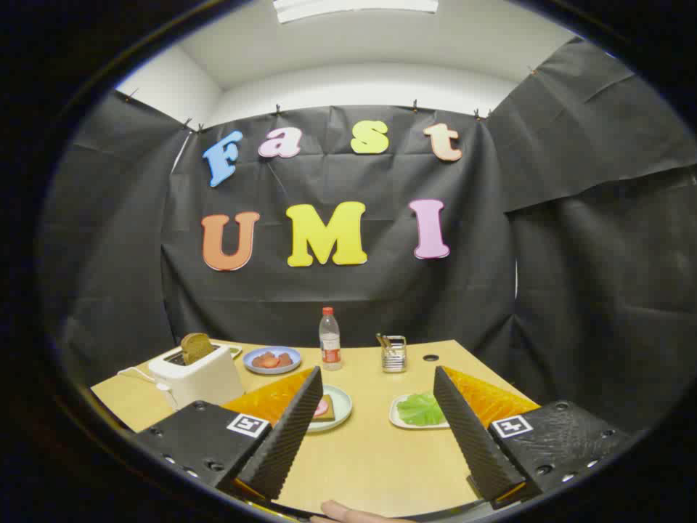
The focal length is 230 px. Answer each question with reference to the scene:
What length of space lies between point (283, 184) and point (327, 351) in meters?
0.865

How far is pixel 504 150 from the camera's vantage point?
0.873m

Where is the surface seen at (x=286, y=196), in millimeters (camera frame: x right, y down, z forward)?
(-304, -351, 1050)

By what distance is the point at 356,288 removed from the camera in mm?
1027

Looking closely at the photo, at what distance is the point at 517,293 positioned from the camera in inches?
35.53

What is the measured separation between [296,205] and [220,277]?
1.782 feet

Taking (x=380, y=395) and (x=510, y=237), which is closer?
(x=380, y=395)

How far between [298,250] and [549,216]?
1113 millimetres

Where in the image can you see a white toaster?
(195, 376)

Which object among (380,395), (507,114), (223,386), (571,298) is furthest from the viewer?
(507,114)

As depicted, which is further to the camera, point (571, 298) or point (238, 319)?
point (238, 319)

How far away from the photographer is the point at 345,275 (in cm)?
103.4

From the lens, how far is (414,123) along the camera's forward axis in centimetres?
104.4

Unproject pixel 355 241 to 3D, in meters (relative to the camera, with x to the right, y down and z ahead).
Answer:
(0.029, -0.102, 1.039)

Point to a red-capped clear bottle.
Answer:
[329, 338]

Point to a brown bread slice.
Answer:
(195, 347)

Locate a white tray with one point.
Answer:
[398,420]

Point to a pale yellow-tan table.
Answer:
(373, 457)

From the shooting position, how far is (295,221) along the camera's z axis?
3.438ft

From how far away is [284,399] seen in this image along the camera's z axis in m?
0.099

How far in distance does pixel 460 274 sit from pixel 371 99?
1260 mm

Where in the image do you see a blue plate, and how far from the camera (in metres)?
(271, 359), 0.691 metres

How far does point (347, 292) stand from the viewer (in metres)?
1.027
